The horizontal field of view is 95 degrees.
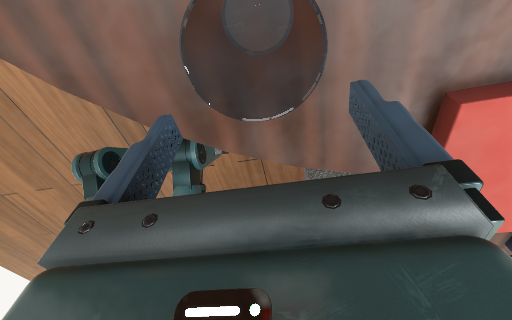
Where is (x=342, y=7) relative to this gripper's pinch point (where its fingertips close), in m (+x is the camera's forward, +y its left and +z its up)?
(0.027, -0.063, 0.085)

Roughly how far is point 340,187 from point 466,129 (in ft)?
0.759

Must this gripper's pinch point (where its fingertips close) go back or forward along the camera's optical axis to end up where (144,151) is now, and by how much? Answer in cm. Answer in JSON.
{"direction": "back", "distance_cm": 2.7}

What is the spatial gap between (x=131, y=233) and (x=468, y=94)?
0.274 meters

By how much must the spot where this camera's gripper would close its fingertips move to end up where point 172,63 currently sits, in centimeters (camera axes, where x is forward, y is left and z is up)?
(5.7, 7.5, 5.5)

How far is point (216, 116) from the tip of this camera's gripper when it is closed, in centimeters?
10.2

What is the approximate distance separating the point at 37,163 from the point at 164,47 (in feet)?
5.248

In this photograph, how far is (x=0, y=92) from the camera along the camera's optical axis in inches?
40.76

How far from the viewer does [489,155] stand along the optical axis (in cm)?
23.4

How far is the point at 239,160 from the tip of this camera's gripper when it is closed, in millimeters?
1116

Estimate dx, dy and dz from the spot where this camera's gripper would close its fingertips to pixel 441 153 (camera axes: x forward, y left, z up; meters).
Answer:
(-0.069, -0.062, -0.028)

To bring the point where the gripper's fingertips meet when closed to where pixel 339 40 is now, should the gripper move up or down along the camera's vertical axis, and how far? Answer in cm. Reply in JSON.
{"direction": "up", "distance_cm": 6.7}

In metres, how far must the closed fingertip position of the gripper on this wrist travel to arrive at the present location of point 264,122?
0.095

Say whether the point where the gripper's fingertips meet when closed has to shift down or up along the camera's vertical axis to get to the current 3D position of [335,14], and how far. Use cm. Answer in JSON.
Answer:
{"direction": "up", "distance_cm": 8.1}

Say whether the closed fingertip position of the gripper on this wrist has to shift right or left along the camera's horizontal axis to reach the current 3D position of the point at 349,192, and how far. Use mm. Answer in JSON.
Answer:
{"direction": "right", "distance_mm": 22}

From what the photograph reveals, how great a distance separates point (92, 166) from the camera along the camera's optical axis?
67.3 centimetres

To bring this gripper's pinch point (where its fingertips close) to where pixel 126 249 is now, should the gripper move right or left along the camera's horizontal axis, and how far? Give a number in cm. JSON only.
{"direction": "left", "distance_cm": 3.5}

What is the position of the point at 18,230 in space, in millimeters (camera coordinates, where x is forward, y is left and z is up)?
(1773, 1792, -532)

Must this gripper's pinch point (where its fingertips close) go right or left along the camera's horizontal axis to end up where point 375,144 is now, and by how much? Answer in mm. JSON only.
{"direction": "right", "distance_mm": 53}

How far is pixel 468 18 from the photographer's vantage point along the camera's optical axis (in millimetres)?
180
